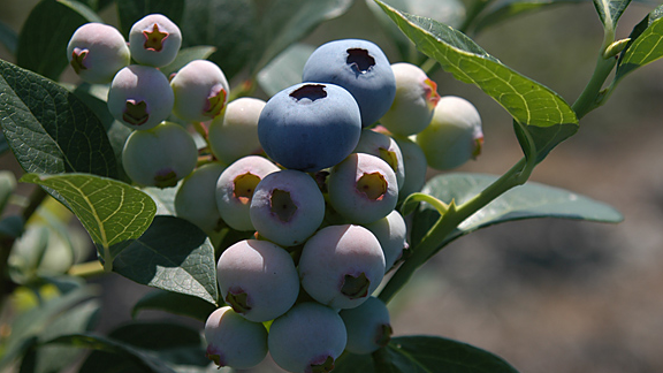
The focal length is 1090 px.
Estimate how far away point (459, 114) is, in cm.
19.1
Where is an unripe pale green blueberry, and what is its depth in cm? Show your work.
Position in the image: (342, 265)
Edge pixels: (305, 290), (378, 241)
Size in the image = sqrt((378 - 305)^2 + (290 - 241)^2) = 88 px
Actual size: about 1.3 cm
Depth = focal length * actual size / size in the image = 1090 * 1.3 / 88 = 16.1 cm
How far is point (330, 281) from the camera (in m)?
0.160
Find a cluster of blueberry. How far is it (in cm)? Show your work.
Position in the image: (292, 204)
Edge pixels: (89, 24), (389, 325)
Size in the image = sqrt((389 - 89)^2 + (325 - 24)^2) = 425 px
Actual size: about 6.5 cm
Depth = focal length * actual size / size in the image = 1090 * 6.5 / 425 = 16.7 cm
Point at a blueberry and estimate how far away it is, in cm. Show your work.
Position in the image: (310, 126)
Edge pixels: (258, 136), (359, 116)
Size in the image = sqrt((359 - 258)^2 + (136 - 116)^2) = 103 px
Actual size: about 1.5 cm
Depth = focal length * actual size / size in the image = 1090 * 1.5 / 103 = 15.9 cm
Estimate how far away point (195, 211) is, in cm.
17.6
